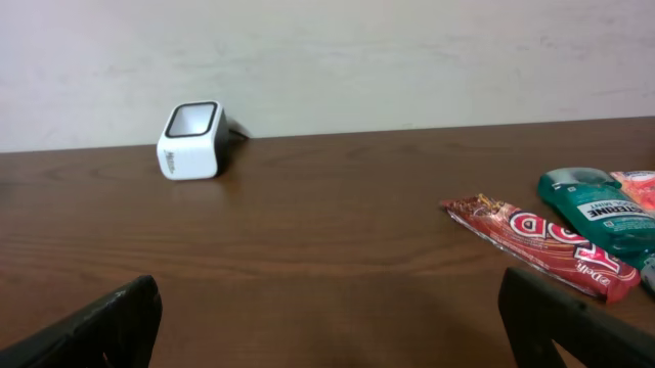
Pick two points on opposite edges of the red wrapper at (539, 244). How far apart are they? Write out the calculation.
Actual size ~ 4.0 cm
Endpoints: (530, 263), (550, 223)
Size in pixels = sqrt((550 - 530)**2 + (263 - 223)**2) = 45 px
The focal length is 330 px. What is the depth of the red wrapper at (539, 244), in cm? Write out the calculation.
Depth = focal length * actual size / size in pixels = 330 * 4.0 / 45 = 29.3 cm
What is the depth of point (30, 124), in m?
0.64
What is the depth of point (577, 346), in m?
0.07
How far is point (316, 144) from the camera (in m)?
0.57
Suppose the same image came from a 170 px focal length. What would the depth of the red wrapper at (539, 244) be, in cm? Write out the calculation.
Depth = focal length * actual size / size in pixels = 170 * 4.0 / 45 = 15.1 cm
